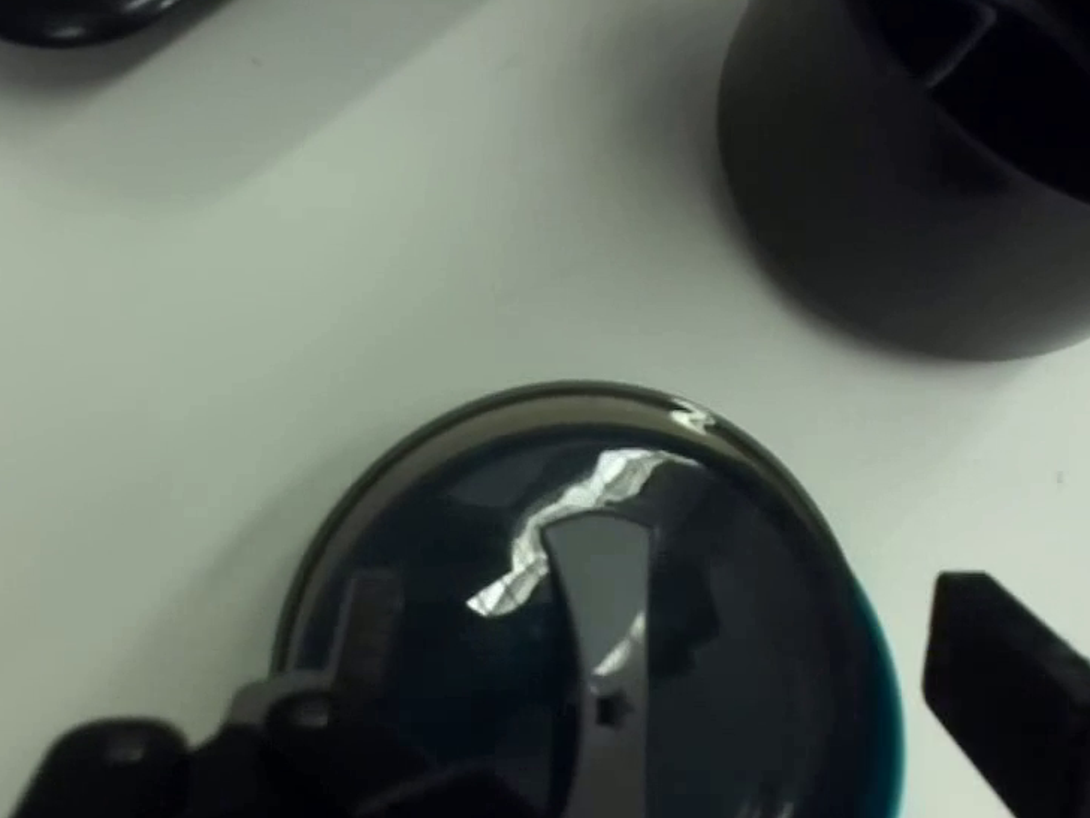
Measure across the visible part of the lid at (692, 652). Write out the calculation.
Real span ≈ 10.9 cm
Opposite edges: (367, 472), (897, 766)
Apparent span = sqrt((897 - 367)^2 + (766 - 472)^2) = 606 px
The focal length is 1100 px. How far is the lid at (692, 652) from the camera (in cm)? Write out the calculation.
Depth = focal length * real span / apparent span = 1100 * 10.9 / 606 = 19.8 cm
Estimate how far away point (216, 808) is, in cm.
11.2
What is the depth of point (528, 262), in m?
0.245
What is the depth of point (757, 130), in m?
0.227
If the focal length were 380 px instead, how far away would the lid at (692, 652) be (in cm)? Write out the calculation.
Depth = focal length * real span / apparent span = 380 * 10.9 / 606 = 6.8 cm
